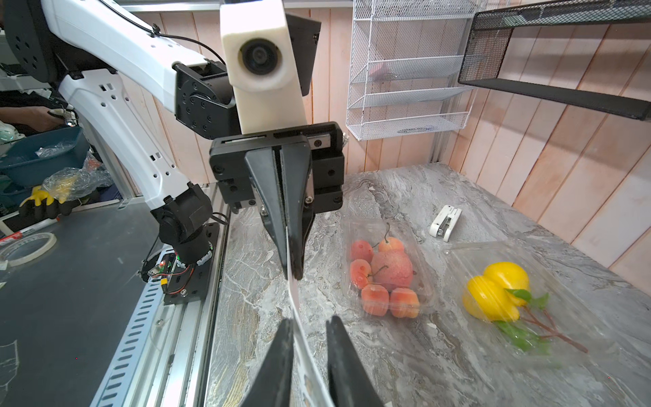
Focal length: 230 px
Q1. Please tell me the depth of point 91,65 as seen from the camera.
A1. The depth is 12.0 inches.

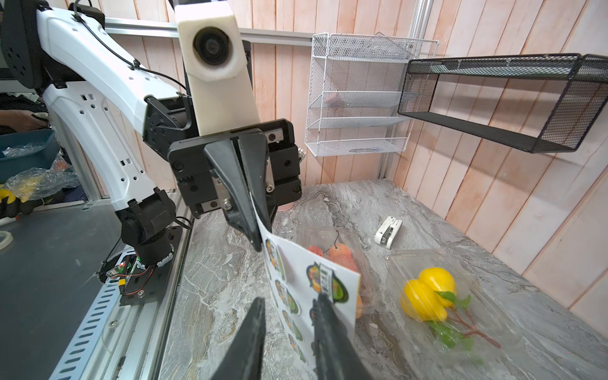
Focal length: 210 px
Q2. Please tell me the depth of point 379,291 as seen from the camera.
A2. The depth is 16.5 inches.

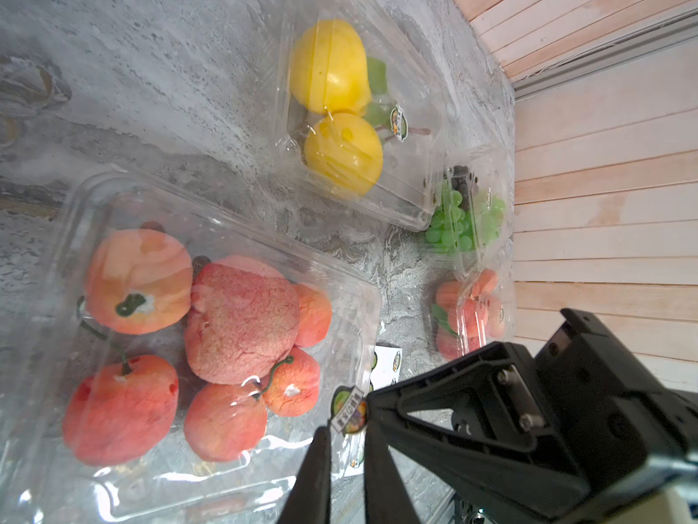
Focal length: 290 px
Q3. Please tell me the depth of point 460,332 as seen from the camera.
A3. The depth is 13.5 inches.

